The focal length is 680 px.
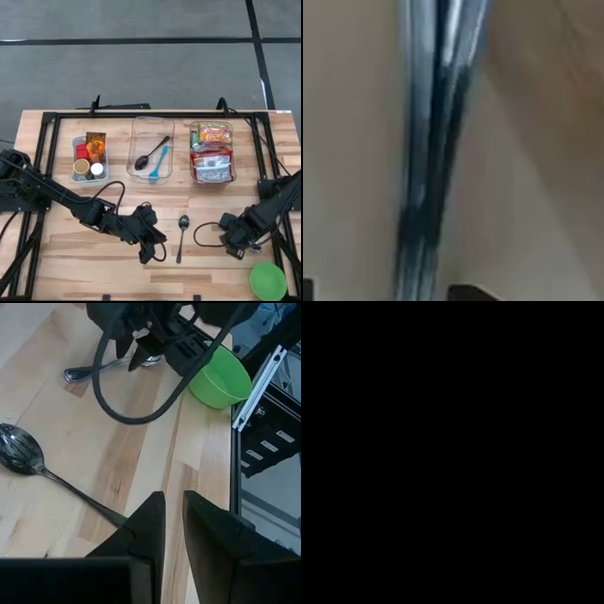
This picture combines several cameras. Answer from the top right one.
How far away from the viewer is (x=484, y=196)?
107 mm

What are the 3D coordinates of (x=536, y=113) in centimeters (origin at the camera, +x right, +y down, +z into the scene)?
(1.1, -0.5, 10.3)

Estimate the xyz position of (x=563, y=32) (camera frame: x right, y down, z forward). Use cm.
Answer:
(1.4, -1.6, 9.8)

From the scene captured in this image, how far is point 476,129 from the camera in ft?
0.337

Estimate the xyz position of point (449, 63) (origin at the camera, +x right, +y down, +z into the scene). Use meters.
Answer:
(-0.001, -0.012, 0.097)

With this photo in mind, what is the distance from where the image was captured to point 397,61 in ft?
0.320

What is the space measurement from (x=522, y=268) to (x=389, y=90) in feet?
0.122

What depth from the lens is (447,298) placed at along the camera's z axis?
4.21 inches

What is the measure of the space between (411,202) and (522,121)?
0.021m

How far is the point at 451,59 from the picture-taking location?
3.83 inches

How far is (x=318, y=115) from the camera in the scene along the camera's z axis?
0.326 feet

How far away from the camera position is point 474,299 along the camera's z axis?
9.6 cm

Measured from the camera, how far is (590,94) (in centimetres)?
10.2

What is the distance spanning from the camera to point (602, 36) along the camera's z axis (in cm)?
9.9
